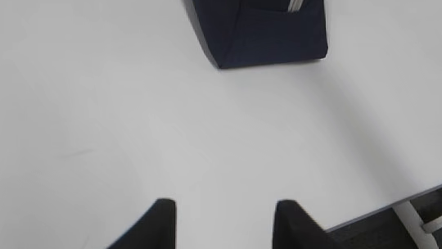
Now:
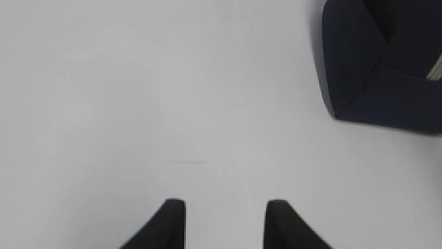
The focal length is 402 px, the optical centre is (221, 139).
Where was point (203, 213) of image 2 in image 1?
[108, 201]
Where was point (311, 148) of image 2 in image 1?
[202, 104]
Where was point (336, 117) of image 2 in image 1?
[219, 67]
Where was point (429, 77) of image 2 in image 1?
[290, 9]
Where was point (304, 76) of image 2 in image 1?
[180, 32]
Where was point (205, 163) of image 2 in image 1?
[98, 149]
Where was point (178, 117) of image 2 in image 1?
[56, 108]
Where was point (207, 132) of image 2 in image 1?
[92, 116]
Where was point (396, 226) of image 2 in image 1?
[295, 157]
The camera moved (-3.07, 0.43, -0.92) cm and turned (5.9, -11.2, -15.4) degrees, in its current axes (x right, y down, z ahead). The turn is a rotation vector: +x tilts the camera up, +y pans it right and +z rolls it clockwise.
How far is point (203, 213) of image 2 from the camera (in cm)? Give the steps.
In image 1: (108, 201)
Lens distortion: small
Without the rotation = (108, 201) rotated by (-5.9, 11.2, 15.4) degrees = (170, 219)
Parallax in x = 170 - 203 = -33 px
Pixels from centre = 170 - 221 = -51 px
Depth = (focal length * move right - pixels from centre * move ahead) / parallax = (402 * (-3.07) - (-51) * (-0.92)) / (-33) = (-1234.14 - 46.92) / (-33) = -1281.06 / (-33) = 38.8 cm
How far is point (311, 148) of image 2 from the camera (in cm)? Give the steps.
In image 1: (202, 104)
Lens distortion: small
Without the rotation = (202, 104) rotated by (-5.9, 11.2, 15.4) degrees = (285, 152)
Parallax in x = 285 - 311 = -26 px
Pixels from centre = 285 - 221 = 64 px
Depth = (focal length * move right - pixels from centre * move ahead) / parallax = (402 * (-3.07) - 64 * (-0.92)) / (-26) = (-1234.14 - (-58.88)) / (-26) = -1175.26 / (-26) = 45.2 cm
